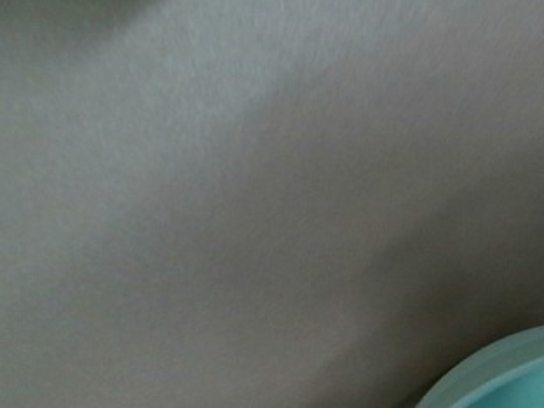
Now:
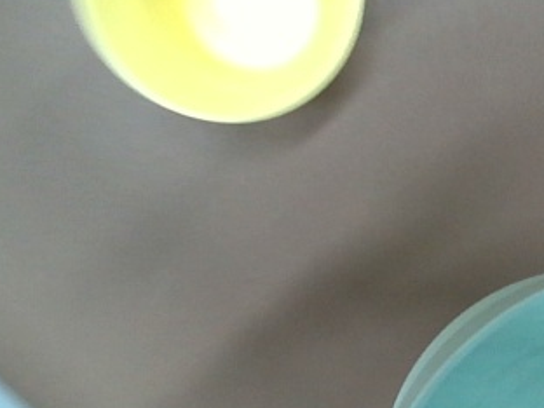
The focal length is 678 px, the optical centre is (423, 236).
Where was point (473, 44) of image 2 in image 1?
out of view
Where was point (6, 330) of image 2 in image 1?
out of view
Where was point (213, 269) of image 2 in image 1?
out of view
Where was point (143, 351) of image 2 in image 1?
out of view
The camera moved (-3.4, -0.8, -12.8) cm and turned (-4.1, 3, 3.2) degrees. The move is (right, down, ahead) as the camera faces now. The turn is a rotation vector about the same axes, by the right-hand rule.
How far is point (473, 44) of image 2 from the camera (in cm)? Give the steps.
Match in image 1: out of view, so can't triangulate
Estimated depth ≈ 27.2 cm
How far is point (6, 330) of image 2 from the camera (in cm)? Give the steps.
Match in image 1: out of view, so can't triangulate
Estimated depth ≈ 27.4 cm
